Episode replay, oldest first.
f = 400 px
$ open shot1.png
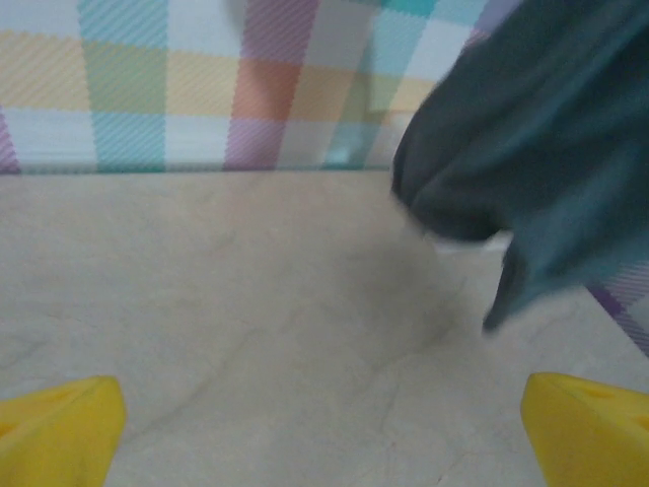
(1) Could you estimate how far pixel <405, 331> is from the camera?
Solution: 0.501 meters
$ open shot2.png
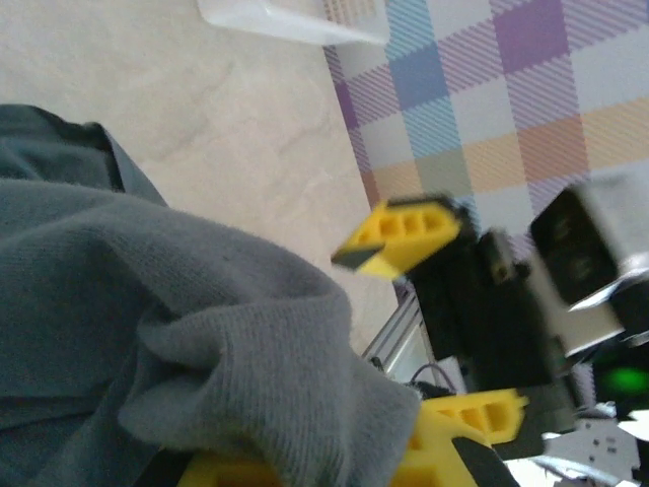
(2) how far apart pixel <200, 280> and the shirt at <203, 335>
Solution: 0.013 meters
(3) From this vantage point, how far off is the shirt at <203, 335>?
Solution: 0.066 meters
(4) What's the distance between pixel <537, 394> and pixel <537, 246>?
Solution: 0.065 meters
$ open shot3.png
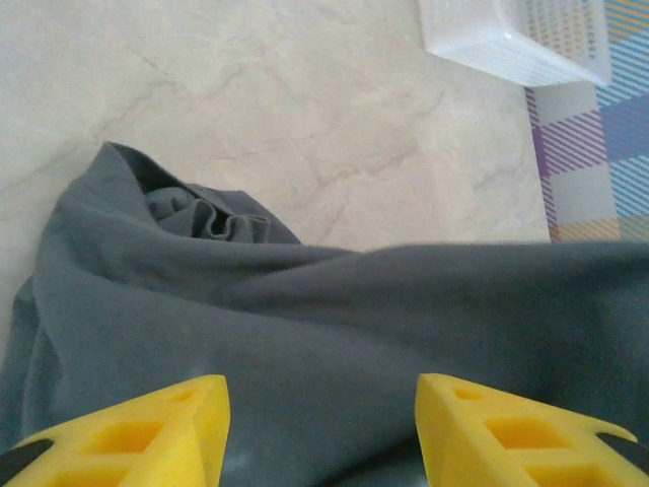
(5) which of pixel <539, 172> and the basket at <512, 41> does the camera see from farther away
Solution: Pixel <539, 172>
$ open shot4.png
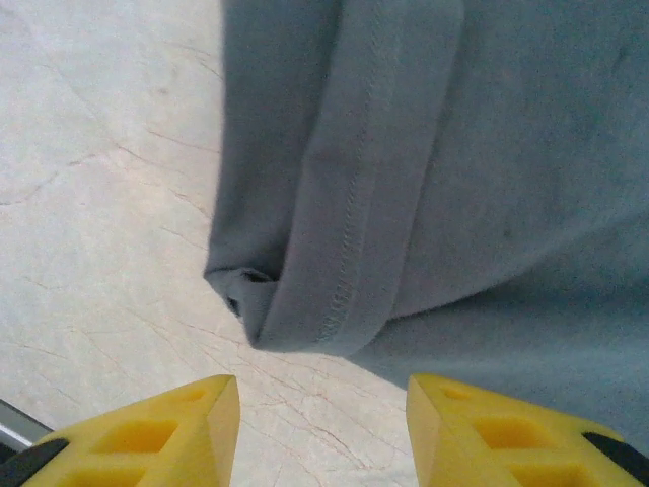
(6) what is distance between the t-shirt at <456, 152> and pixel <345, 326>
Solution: 0.062 meters
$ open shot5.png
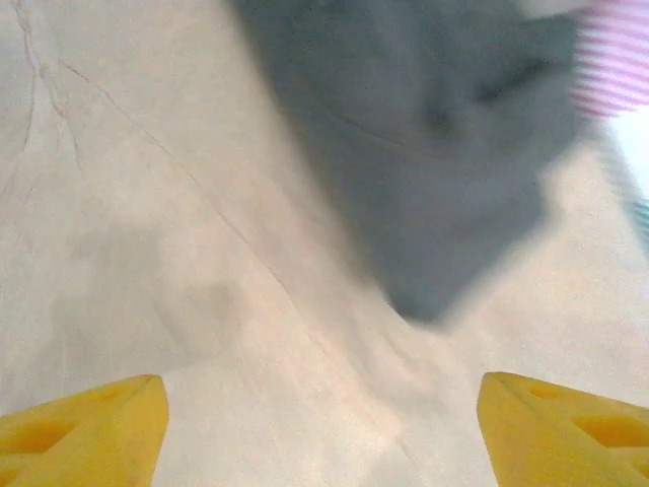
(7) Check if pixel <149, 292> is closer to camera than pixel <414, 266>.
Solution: Yes
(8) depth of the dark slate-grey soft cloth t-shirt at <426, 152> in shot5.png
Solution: 0.239 meters
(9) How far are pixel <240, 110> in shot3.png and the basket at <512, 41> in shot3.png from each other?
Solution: 0.279 meters
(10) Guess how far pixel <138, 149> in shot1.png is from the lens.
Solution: 0.543 meters
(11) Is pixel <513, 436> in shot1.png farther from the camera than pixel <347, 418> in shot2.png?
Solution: Yes
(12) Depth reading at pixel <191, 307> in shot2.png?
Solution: 0.076 meters
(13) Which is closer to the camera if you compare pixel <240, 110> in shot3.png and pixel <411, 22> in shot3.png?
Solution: Pixel <240, 110> in shot3.png
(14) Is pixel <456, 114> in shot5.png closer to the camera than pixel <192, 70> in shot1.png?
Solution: Yes
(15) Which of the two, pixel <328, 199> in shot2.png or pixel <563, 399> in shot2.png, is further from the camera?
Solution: Pixel <328, 199> in shot2.png
